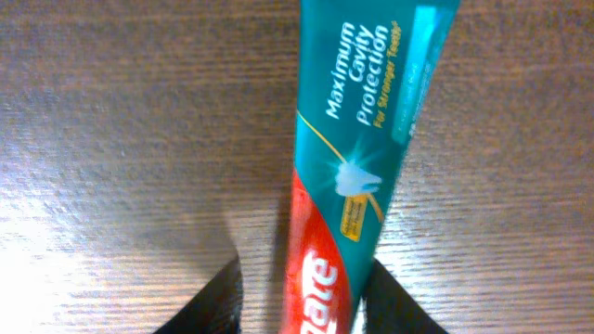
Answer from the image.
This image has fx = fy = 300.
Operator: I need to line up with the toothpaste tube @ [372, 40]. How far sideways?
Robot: right by 0.6 inches
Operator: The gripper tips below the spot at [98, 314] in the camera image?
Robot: no
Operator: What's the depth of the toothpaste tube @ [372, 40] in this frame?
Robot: 2.4 inches
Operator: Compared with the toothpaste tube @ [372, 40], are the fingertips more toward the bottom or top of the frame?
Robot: bottom
